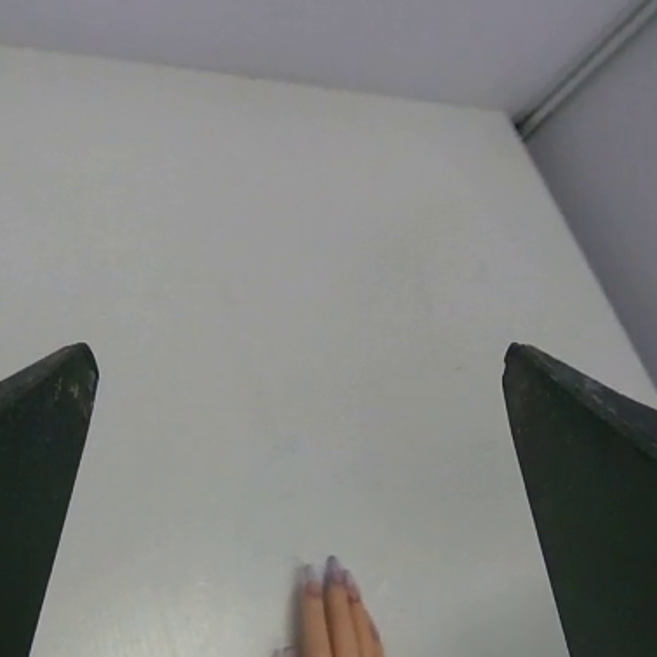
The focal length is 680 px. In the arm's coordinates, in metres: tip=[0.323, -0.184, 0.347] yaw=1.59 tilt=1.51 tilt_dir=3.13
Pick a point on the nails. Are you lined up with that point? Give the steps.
Nails: pixel (331, 570)
Where the gripper would land if it went straight down: (52, 607)
Gap right in the image ≈ 0.185 m
Gap up in the image ≈ 0.037 m
Image right, in the arm's axes = (cos(yaw), sin(yaw)) = (cos(1.59), sin(1.59)) = (-0.019, 1.000)
Image up, in the arm's axes = (-sin(yaw), cos(yaw)) = (-1.000, -0.019)
Move = gap right × image right + gap up × image up = 0.185 × (-0.019, 1.000) + 0.037 × (-1.000, -0.019) = (-0.041, 0.184) m
Target = tip + move = (0.323, -0.184) + (-0.041, 0.184) = (0.282, 0.000) m
Distance to move = √((-0.041)² + 0.184²) = 0.189 m
Lined up (within 0.02 m)? 0.189 ≥ 0.02, so no
